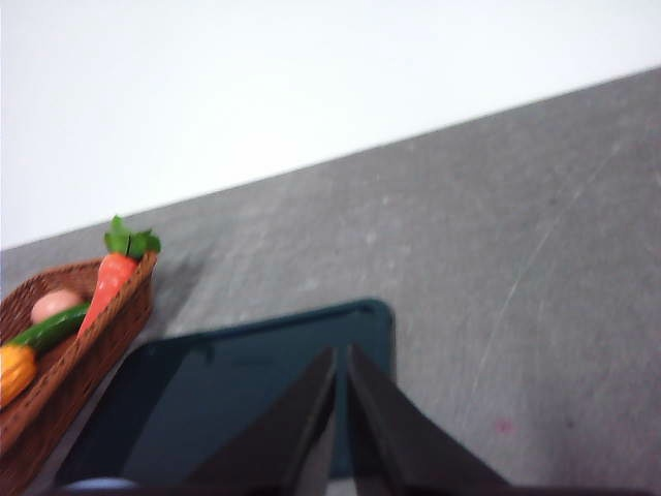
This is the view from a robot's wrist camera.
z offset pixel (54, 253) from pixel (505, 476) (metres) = 0.56
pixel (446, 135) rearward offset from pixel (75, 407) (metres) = 0.27
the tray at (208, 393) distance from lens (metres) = 0.39
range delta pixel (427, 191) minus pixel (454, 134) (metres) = -0.12
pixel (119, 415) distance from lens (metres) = 0.40
